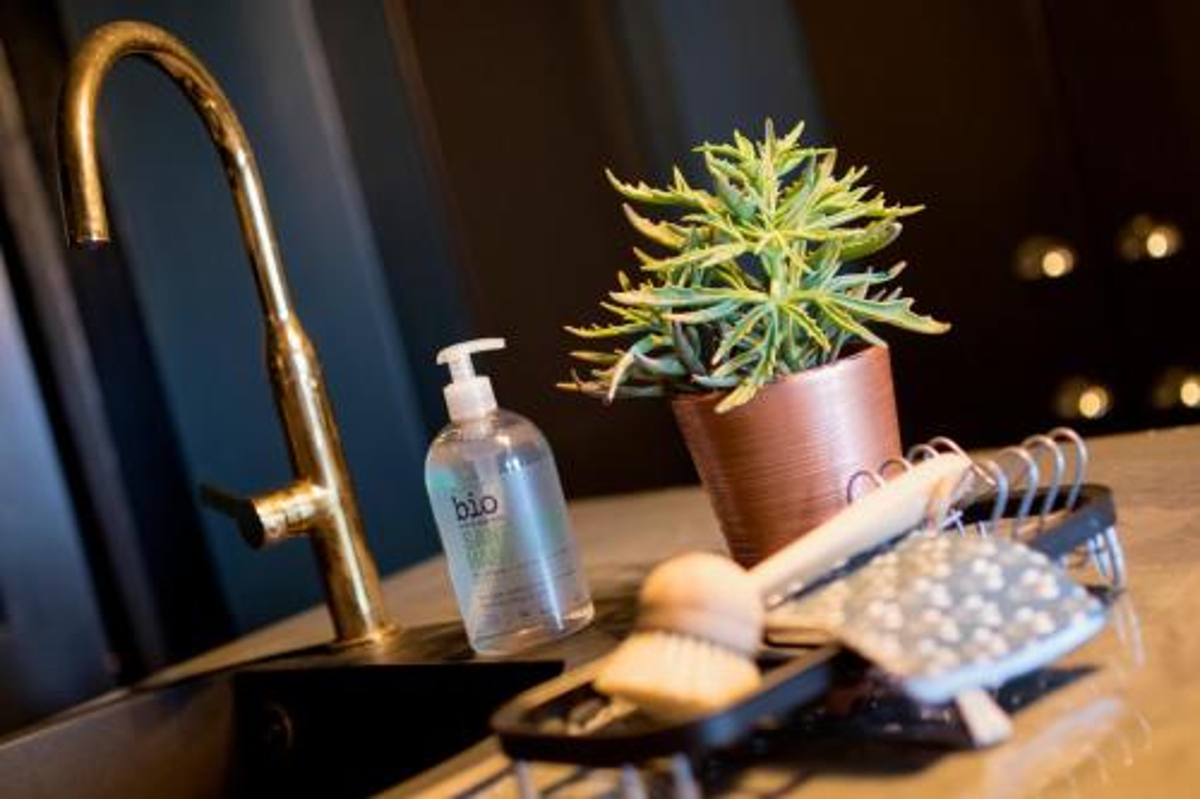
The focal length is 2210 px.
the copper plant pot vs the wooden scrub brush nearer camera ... The wooden scrub brush.
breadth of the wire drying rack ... 0.14 metres.
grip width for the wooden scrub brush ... 0.06 metres.
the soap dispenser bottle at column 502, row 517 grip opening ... 0.08 metres.
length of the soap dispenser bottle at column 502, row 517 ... 0.20 metres.
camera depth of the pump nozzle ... 1.44 metres.
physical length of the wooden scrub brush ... 0.20 metres.
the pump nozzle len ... 0.05 metres.
